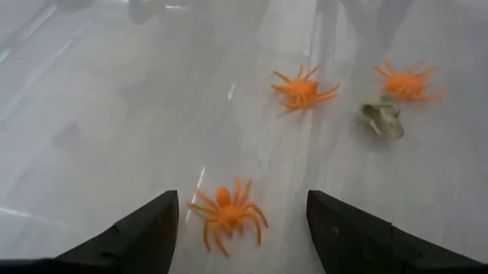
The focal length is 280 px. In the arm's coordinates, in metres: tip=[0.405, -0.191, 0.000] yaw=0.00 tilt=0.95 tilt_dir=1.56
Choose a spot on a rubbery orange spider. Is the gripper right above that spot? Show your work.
Rubbery orange spider: at (227, 210)
Going straight down, the gripper lands at: (244, 204)
Offset right in the picture ≈ -0.007 m
Offset up in the picture ≈ -0.002 m
Picture right, in the arm's axes = (cos(yaw), sin(yaw)) = (cos(0.00), sin(0.00)) = (1.000, 0.000)
Picture up, in the arm's axes = (-sin(yaw), cos(yaw)) = (0.000, 1.000)
Move = offset right × picture right + offset up × picture up = -0.007 × (1.000, 0.000) + (-0.002) × (0.000, 1.000) = (-0.007, -0.002) m
Goal = tip + move = (0.405, -0.191) + (-0.007, -0.002) = (0.398, -0.193) m
Length of the move = √((-0.007)² + (-0.002)²) = 0.007 m
Lined up (within 0.02 m)? 0.007 < 0.02, so yes
